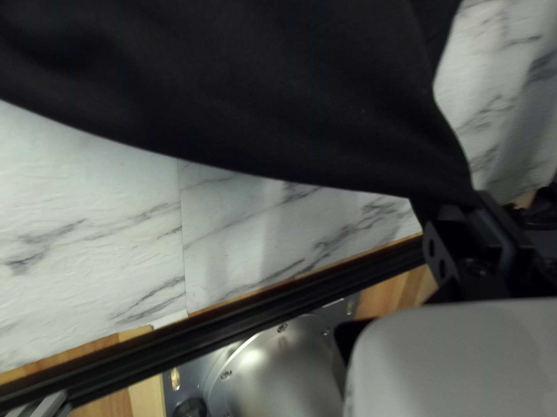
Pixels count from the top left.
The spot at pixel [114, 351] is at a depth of 25.9 cm.
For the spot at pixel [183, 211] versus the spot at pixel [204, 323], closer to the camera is the spot at pixel [183, 211].
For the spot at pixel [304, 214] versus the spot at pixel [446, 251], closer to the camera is the spot at pixel [446, 251].
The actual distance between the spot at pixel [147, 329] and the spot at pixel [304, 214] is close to 12.6 cm.
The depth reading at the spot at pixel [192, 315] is 28.6 cm.
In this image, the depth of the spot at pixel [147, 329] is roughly 26.2 cm.
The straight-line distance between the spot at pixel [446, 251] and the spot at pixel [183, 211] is 14.9 cm.
